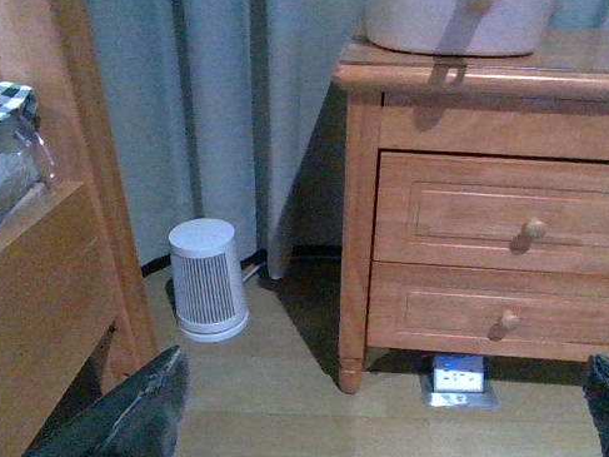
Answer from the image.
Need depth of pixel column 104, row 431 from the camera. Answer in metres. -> 0.076 meters
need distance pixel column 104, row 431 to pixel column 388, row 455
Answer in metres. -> 0.688 meters
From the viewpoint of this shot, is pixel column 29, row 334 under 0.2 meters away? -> No
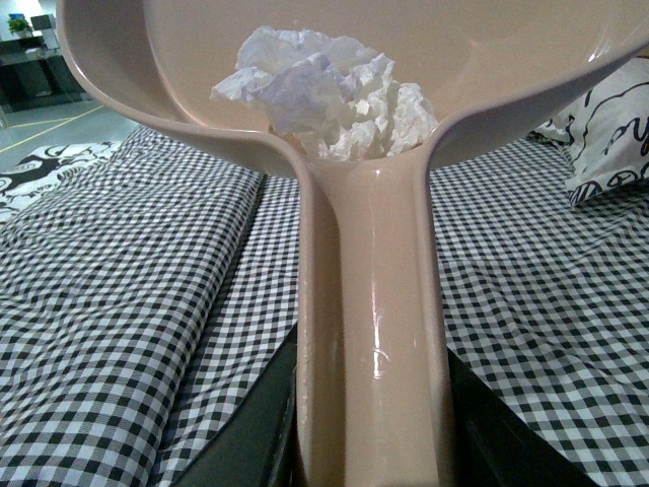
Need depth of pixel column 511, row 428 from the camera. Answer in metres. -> 0.069 meters
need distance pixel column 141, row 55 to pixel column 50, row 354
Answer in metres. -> 0.428 meters
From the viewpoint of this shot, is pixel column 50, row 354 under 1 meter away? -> Yes
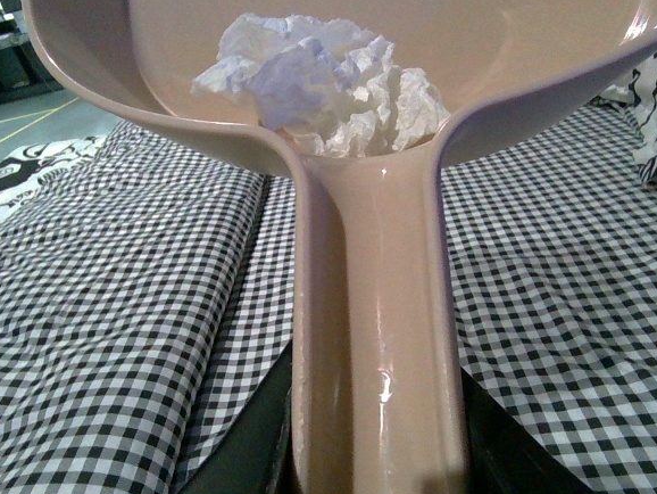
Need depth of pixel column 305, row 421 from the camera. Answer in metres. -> 0.073 meters
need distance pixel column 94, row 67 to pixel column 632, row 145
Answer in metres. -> 0.938 meters
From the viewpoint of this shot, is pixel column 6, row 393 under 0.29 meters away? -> No
